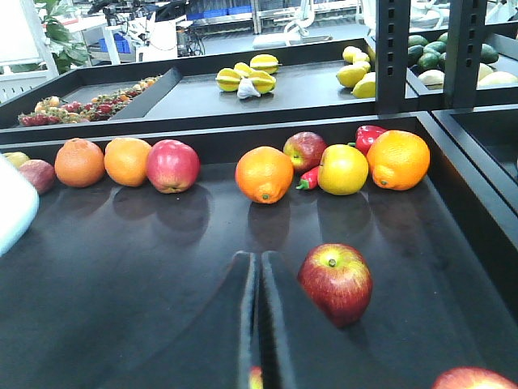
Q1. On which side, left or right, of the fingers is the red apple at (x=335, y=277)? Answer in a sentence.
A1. For alignment with the red apple at (x=335, y=277), the direction of travel is right.

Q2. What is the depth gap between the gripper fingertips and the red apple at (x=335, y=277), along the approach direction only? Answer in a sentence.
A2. Moving straight along its axis, the tool tip reaches the level of the red apple at (x=335, y=277) after 231 mm.

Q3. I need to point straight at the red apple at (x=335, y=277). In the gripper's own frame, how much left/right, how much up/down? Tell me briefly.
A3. Move 78 mm to the right and 157 mm down.

